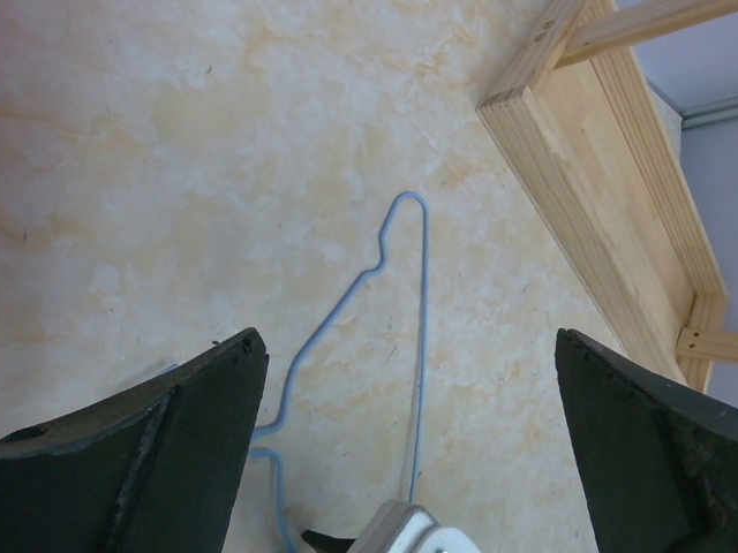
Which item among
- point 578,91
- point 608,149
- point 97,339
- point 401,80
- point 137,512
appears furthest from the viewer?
point 608,149

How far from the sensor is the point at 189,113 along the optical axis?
11.97 inches

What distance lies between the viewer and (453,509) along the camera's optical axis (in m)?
0.436

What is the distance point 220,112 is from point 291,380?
0.178m

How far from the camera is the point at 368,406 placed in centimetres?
38.2

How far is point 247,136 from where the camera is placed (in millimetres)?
326

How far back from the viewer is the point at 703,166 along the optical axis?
82.7 cm

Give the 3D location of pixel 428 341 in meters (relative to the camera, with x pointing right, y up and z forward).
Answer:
(0.051, -0.055, 0.422)

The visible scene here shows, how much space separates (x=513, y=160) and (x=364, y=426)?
11.52 inches

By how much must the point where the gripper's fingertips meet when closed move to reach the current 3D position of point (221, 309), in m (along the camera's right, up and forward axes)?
(-0.102, -0.001, 0.166)

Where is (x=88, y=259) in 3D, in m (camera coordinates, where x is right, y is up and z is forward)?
(-0.146, 0.009, 0.271)

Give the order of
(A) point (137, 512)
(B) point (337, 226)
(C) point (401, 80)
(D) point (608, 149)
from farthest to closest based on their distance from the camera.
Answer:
(D) point (608, 149) → (C) point (401, 80) → (B) point (337, 226) → (A) point (137, 512)

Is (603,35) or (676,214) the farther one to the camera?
(676,214)

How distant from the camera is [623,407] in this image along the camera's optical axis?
9.9cm

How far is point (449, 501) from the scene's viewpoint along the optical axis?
434mm

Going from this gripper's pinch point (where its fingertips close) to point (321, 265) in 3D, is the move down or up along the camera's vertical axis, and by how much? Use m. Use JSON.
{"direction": "up", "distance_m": 0.027}

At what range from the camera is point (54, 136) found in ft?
0.862

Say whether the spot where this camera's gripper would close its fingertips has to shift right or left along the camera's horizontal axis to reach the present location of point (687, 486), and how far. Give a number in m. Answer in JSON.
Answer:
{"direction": "right", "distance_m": 0.039}

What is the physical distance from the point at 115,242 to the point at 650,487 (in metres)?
0.274

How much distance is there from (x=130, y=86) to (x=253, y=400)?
223 mm

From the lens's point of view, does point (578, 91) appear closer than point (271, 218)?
No

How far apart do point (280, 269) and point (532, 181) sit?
0.287m

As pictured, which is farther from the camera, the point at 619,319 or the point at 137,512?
the point at 619,319

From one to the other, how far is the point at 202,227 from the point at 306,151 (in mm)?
92

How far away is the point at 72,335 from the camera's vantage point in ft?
0.872

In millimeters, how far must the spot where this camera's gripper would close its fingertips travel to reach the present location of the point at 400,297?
256

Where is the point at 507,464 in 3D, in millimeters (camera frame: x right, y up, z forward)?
(139, -189, 487)
